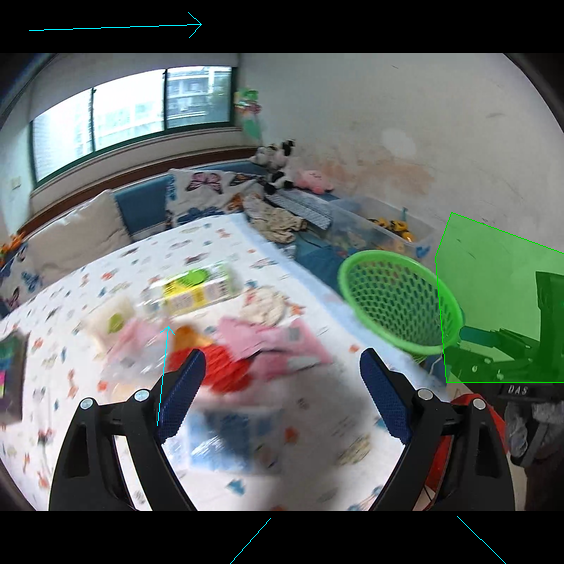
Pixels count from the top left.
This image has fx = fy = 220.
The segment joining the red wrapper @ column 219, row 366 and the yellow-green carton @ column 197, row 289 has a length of 138 mm.
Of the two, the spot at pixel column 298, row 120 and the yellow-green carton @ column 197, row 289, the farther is the spot at pixel column 298, row 120.
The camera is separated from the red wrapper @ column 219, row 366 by 188 mm.
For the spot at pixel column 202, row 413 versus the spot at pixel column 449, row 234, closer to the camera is the spot at pixel column 202, row 413.
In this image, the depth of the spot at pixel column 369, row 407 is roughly 209 mm.
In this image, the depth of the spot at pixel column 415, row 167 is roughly 715 mm.
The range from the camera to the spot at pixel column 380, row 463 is 157 mm.
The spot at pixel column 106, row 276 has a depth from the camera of 367 mm.
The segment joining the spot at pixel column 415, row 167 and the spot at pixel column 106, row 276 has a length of 1177 mm.
